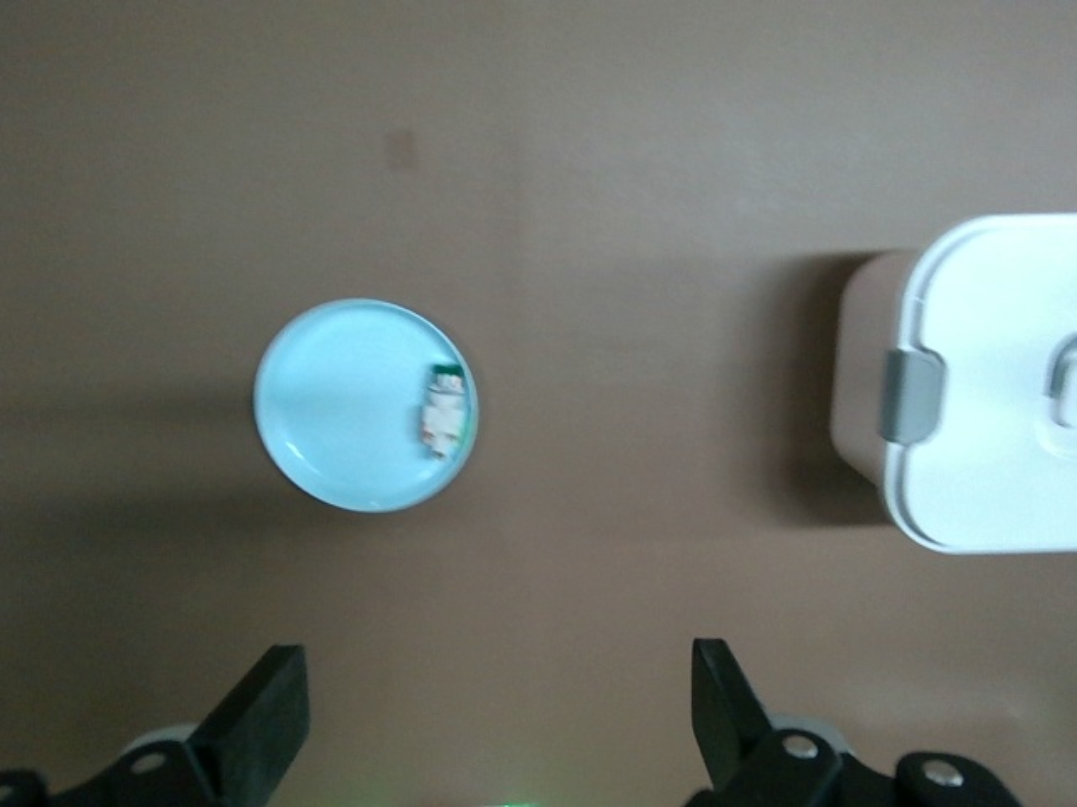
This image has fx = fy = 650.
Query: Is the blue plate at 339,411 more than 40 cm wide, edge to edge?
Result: No.
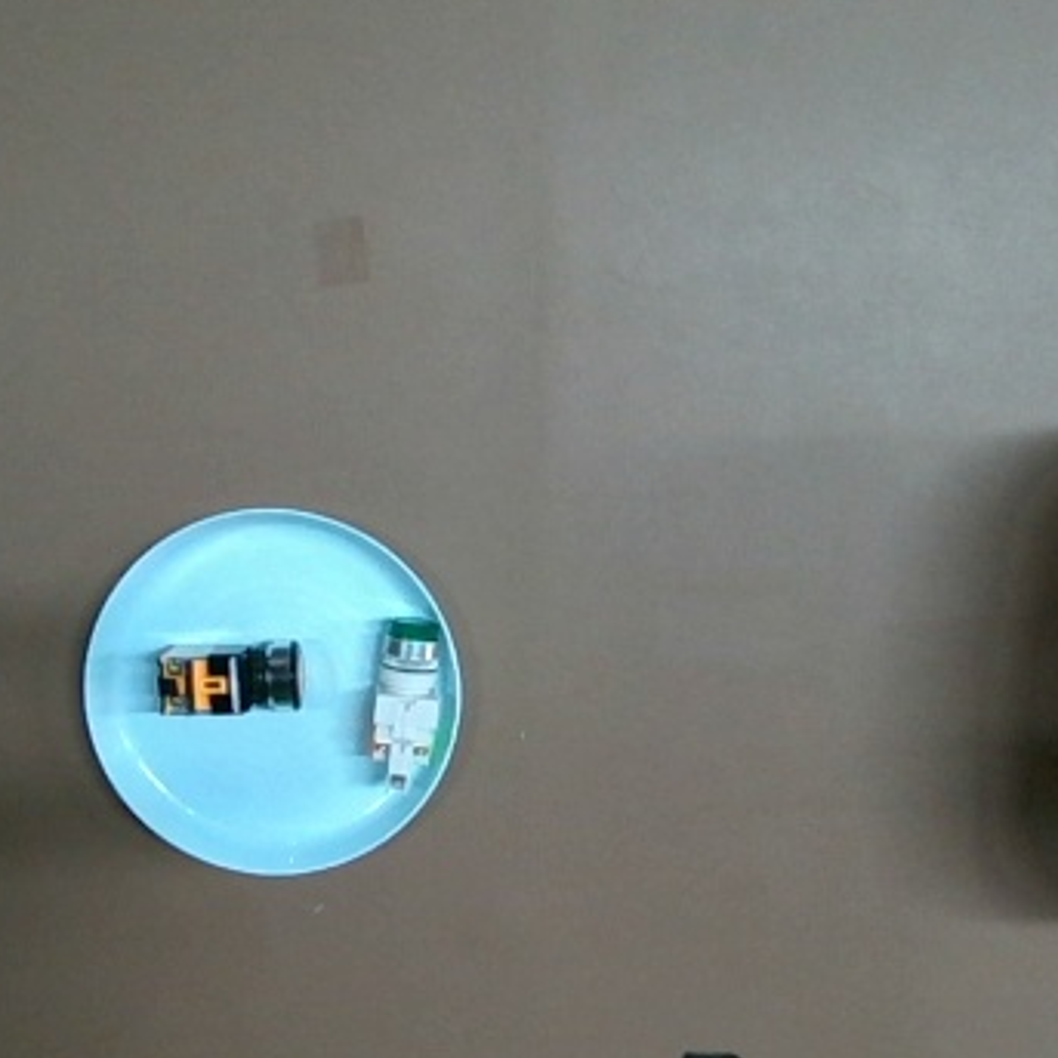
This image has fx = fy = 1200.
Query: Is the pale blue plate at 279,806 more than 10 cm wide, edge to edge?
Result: Yes.
